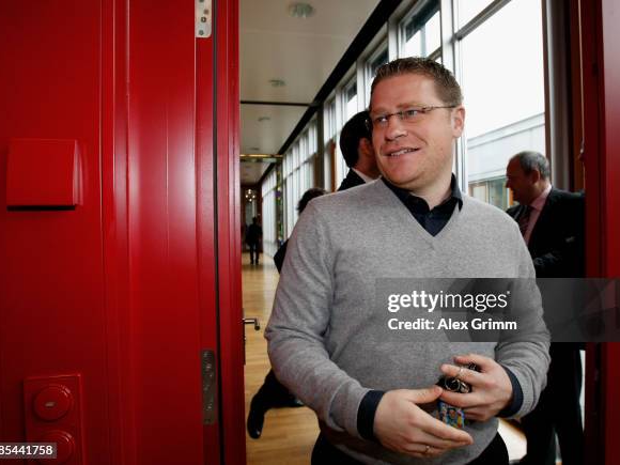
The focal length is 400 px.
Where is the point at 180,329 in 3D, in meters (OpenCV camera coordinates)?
(-0.27, 0.20, 0.84)

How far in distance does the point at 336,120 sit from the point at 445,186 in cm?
624

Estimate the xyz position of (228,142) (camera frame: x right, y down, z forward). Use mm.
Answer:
(-181, -199, 885)

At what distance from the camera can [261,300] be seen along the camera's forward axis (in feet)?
20.9

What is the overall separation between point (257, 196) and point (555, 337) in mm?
20784

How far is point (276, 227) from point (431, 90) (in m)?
13.1

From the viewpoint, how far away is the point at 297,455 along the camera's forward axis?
235cm

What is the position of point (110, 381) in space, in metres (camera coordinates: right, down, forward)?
(-0.37, 0.28, 0.75)

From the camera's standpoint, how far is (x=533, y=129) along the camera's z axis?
2.48 m

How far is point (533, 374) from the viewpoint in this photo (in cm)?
93

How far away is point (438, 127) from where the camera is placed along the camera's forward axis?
3.41 feet

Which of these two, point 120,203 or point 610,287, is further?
point 610,287

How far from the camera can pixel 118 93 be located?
0.76 m

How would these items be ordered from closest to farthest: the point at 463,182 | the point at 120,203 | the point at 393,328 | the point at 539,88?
the point at 120,203, the point at 393,328, the point at 539,88, the point at 463,182

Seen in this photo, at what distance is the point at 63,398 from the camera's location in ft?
2.35

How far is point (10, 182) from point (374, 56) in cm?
523

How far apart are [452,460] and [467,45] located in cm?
326

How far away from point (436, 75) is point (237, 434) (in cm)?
102

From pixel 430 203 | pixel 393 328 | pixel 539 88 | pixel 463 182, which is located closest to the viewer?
pixel 393 328

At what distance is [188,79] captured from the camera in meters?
0.83

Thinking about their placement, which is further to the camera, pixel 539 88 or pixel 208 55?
pixel 539 88

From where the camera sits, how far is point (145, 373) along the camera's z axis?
2.68ft

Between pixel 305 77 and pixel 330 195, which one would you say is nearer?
pixel 330 195
